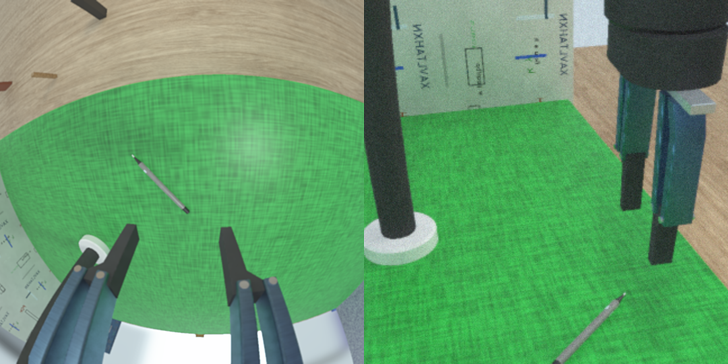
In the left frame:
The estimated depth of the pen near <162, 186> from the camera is 25.2 centimetres.
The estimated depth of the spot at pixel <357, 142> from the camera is 17.2 centimetres.
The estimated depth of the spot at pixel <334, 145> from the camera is 18.8 centimetres.
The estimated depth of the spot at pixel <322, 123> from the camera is 18.0 centimetres.
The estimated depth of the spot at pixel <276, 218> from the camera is 25.7 centimetres.
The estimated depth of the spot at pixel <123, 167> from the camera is 25.7 centimetres.
